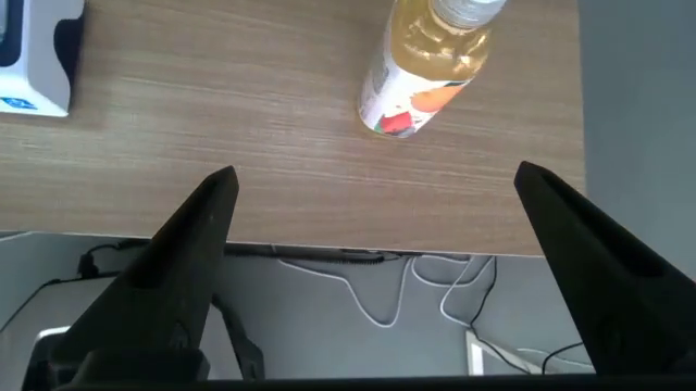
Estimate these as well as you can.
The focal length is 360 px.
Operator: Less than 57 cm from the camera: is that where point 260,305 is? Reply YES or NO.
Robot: NO
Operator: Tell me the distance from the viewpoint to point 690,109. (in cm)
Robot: 136.1 cm
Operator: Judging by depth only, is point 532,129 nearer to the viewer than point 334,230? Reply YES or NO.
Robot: NO
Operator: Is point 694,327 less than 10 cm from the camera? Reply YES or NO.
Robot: YES
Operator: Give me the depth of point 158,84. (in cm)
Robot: 30.7 cm
